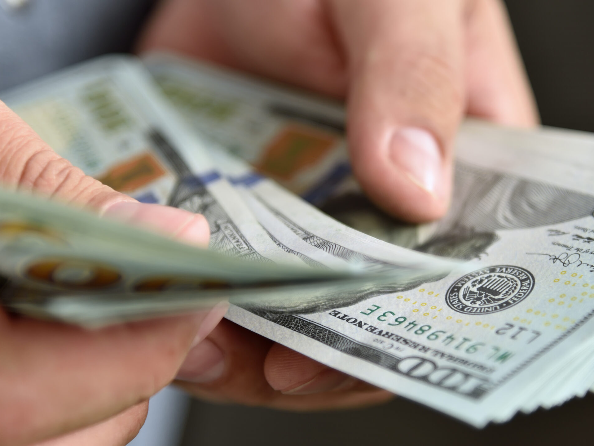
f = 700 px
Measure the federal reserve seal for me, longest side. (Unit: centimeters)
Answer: 1.8 cm
